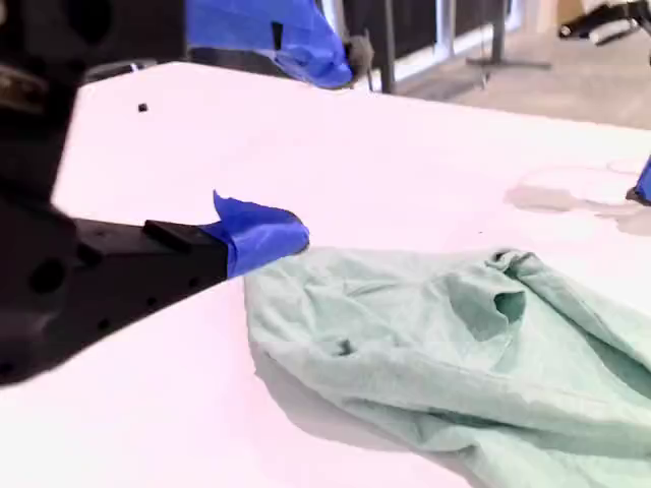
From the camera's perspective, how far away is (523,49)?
2.848 meters

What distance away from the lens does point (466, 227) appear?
0.328m

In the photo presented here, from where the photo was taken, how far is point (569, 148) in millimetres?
434

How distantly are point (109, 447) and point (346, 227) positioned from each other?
8.38 inches

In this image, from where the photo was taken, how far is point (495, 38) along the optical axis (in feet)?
8.709

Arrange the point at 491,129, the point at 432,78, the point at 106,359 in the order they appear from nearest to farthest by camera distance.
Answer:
1. the point at 106,359
2. the point at 491,129
3. the point at 432,78

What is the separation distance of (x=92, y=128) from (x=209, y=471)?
706 mm

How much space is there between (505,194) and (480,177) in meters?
0.042

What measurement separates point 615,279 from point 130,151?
22.70 inches

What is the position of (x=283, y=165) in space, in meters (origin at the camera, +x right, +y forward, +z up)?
(-0.073, 0.488, 0.087)

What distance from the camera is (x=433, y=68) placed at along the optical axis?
263.2 centimetres

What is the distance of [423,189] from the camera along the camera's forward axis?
0.392 meters

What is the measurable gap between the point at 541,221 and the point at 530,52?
2.937 m

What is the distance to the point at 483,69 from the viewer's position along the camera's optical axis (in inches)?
102.73

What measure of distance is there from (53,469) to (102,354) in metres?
0.071

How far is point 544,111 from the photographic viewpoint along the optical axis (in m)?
1.955

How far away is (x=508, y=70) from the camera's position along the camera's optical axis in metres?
2.580

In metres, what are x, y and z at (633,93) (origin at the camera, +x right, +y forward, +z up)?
(1.266, 1.996, 0.697)

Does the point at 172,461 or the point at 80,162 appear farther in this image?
the point at 80,162

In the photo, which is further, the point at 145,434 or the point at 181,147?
the point at 181,147

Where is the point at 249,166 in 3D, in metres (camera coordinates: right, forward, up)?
(-0.112, 0.497, 0.087)

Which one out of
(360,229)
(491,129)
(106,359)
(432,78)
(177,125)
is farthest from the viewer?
(432,78)

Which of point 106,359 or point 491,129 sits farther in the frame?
point 491,129
